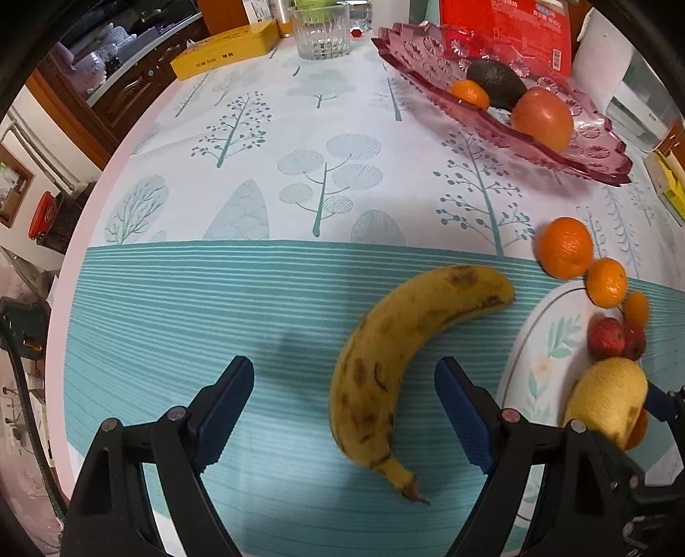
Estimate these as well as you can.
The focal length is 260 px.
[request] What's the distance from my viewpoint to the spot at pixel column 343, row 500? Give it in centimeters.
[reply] 12.0 cm
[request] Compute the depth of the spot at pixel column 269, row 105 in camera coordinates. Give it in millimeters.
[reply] 222 mm
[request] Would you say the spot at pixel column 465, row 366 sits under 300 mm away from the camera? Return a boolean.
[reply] true
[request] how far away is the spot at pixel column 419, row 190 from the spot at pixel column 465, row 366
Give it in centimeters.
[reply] 12.4 cm
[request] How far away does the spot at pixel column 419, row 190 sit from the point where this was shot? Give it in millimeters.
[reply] 175 mm
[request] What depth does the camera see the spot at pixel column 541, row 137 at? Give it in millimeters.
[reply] 147 mm
